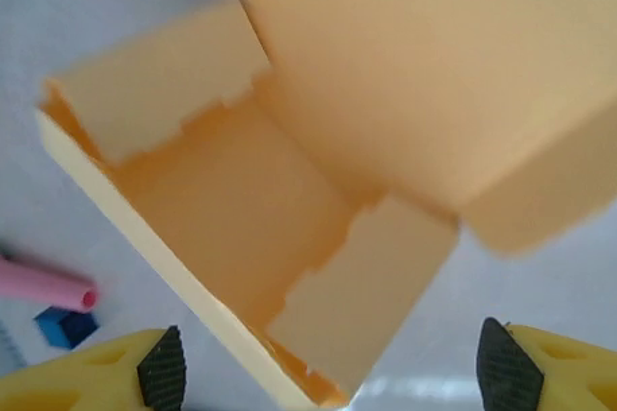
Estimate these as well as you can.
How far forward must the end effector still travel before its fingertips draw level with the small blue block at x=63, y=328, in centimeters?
About 27.5 centimeters, forward only.
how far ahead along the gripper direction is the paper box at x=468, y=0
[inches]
5.8 inches forward.
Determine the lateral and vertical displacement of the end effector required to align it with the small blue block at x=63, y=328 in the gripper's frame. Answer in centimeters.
Move 22.8 centimeters to the left and 26.6 centimeters down.
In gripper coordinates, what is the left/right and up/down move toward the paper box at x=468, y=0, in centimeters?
Aligning the claw with the paper box at x=468, y=0 in the gripper's own frame takes 5.6 centimeters to the right and 3.4 centimeters up.
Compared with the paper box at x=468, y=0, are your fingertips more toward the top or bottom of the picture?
The fingertips are closer to the bottom edge than the paper box at x=468, y=0.
